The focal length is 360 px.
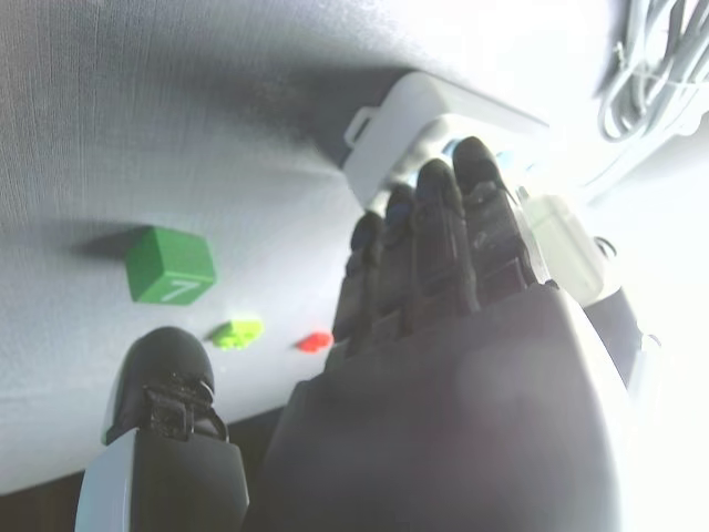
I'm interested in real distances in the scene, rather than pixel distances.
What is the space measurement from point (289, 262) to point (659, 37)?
0.255 metres

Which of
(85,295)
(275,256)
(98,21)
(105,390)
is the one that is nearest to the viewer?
(98,21)

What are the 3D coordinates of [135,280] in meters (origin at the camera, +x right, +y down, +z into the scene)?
(-0.119, 0.003, 0.177)

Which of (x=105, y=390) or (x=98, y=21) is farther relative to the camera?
(x=105, y=390)

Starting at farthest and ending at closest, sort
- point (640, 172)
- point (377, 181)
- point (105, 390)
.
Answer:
point (640, 172)
point (105, 390)
point (377, 181)

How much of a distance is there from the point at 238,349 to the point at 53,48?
308 mm

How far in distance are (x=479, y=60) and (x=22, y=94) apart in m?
0.180

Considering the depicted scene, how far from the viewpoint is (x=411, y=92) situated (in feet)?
0.519

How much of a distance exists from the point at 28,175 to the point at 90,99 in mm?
42

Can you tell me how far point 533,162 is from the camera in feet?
0.704

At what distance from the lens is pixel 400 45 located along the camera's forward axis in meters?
0.150

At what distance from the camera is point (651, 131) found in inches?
9.04

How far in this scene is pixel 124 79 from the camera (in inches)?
4.60

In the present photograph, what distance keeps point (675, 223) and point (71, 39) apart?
55.1cm

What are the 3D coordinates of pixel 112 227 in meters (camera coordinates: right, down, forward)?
(-0.123, -0.023, 0.168)

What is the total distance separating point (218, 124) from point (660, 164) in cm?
46.9

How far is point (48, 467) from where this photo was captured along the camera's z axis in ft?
1.455

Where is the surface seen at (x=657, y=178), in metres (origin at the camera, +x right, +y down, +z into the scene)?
(0.326, -0.112, 0.411)

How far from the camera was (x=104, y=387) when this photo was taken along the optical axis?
0.314 meters

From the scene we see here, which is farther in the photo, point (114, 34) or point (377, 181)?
point (377, 181)

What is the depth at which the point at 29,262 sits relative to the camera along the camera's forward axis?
16.4cm

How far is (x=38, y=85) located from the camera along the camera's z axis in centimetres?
10.7

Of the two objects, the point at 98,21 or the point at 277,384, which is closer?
the point at 98,21
